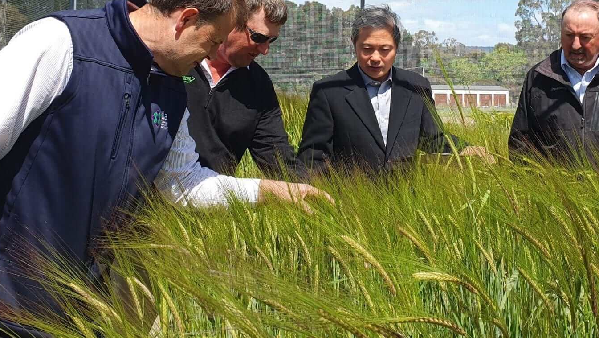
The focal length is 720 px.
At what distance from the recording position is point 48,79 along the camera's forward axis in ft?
4.50

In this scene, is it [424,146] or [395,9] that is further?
[395,9]

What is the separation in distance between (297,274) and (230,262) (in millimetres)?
189

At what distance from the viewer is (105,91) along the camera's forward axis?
146cm

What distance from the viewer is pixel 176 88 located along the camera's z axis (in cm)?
170

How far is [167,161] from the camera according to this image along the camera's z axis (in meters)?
1.82

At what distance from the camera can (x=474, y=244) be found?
1306 millimetres

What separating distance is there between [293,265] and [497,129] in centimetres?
130

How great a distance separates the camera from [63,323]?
4.29ft

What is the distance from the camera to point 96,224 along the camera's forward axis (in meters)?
1.51

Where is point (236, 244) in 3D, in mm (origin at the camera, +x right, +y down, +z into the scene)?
(-114, 137, 1323)

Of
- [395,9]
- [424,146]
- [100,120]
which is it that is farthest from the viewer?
[395,9]

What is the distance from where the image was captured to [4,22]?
799cm

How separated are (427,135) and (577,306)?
1812mm

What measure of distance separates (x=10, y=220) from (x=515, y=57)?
1972 cm

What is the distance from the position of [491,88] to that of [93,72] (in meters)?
19.2

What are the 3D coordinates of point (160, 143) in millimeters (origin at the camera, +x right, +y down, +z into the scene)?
(-307, -56, 1623)

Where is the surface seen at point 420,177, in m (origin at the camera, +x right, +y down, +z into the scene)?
(0.29, 0.02, 1.73)

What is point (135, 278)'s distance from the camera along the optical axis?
1.24 metres

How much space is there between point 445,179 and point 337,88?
1263 millimetres

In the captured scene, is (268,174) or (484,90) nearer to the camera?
(268,174)

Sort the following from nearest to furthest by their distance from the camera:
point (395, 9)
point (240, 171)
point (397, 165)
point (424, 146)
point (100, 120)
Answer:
point (100, 120) < point (397, 165) < point (424, 146) < point (240, 171) < point (395, 9)

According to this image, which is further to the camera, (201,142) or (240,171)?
(240,171)
